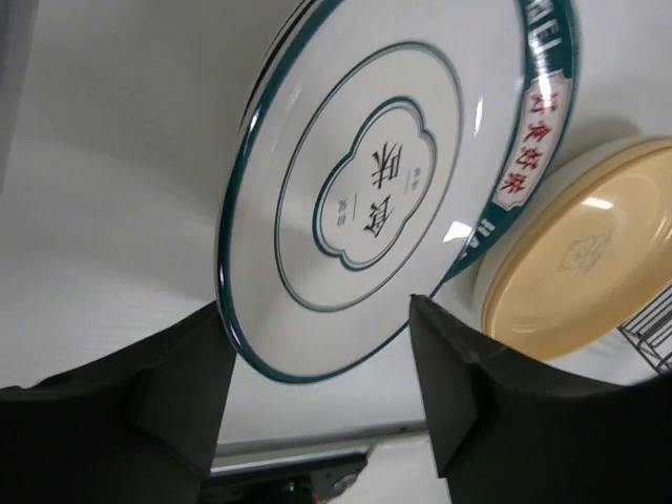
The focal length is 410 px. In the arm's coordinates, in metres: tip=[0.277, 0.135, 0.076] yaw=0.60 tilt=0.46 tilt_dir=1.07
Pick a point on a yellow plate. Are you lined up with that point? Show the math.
Yellow plate: at (584, 265)
Spot straight below the gripper: (270, 212)
Gap right in the image ≈ 0.246 m
Gap up in the image ≈ -0.109 m
Image right, in the arm's axes = (cos(yaw), sin(yaw)) = (cos(0.60), sin(0.60)) = (0.825, 0.565)
Image up, in the arm's axes = (-sin(yaw), cos(yaw)) = (-0.565, 0.825)
Move = gap right × image right + gap up × image up = 0.246 × (0.825, 0.565) + (-0.109) × (-0.565, 0.825) = (0.265, 0.049) m
New position = tip + move = (0.277, 0.135) + (0.265, 0.049) = (0.542, 0.184) m
Length of the move = √(0.265² + 0.049²) = 0.269 m
Lined up (within 0.02 m)? 0.269 ≥ 0.02, so no
